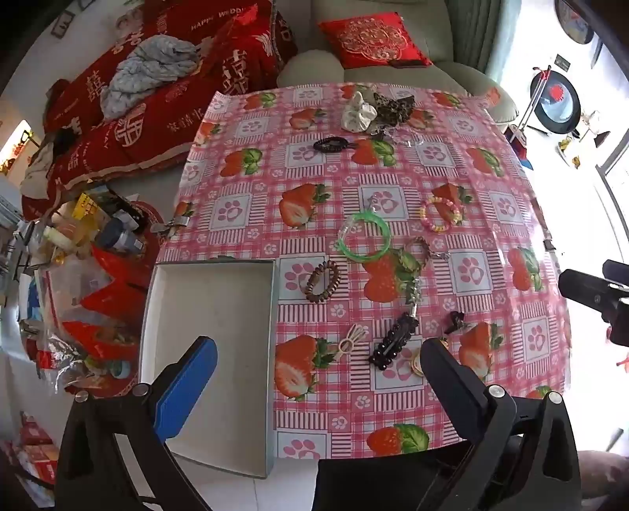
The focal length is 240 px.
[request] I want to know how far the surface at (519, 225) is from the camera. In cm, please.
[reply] 33.3
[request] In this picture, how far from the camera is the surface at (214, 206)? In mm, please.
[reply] 403
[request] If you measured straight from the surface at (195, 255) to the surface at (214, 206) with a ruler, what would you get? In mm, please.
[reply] 97
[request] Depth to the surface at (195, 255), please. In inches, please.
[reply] 14.7
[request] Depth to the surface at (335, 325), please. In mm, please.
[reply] 312
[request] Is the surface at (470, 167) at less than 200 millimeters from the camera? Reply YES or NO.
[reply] NO
